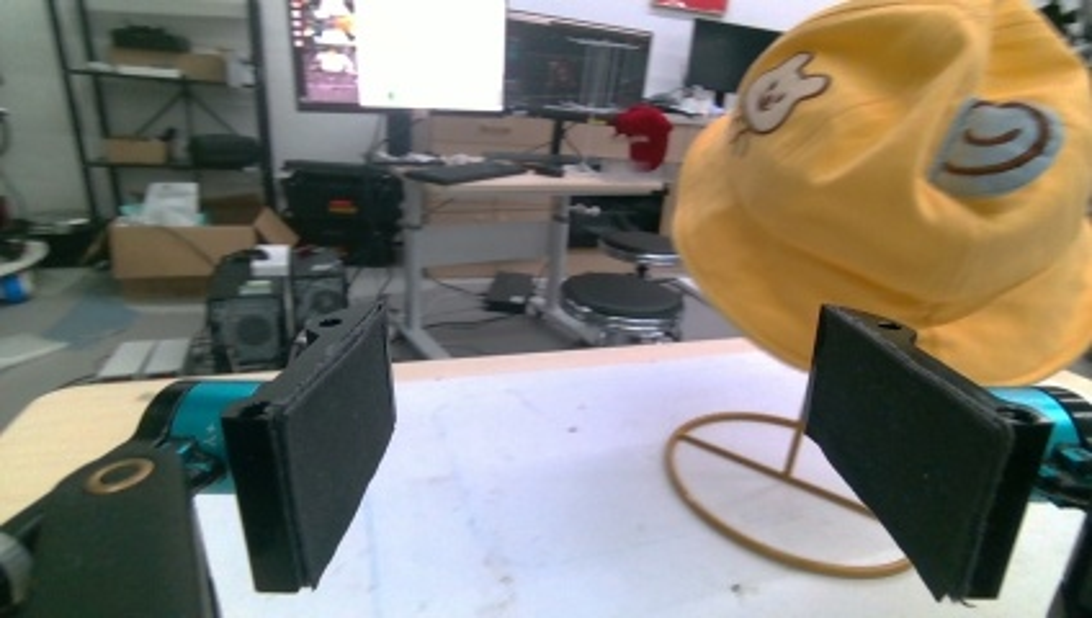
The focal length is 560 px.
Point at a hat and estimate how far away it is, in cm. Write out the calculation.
Position in the image: (642, 122)
Endpoints: (632, 106), (661, 161)
Apparent span = √((661 − 632)² + (161 − 106)²) = 62 px
True span ≈ 19.2 cm
Depth = focal length × true span ÷ apparent span = 560 × 19.2 ÷ 62 = 173.4 cm
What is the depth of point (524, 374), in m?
0.472
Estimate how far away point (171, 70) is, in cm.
242.5
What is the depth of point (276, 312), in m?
1.384
